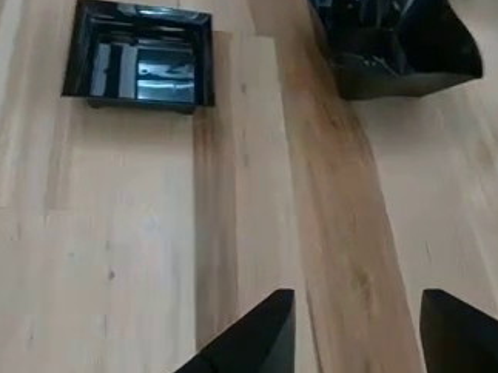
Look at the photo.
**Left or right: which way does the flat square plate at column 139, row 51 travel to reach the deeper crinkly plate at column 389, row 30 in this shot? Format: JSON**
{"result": "right"}

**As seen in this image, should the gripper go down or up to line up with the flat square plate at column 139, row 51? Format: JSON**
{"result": "up"}

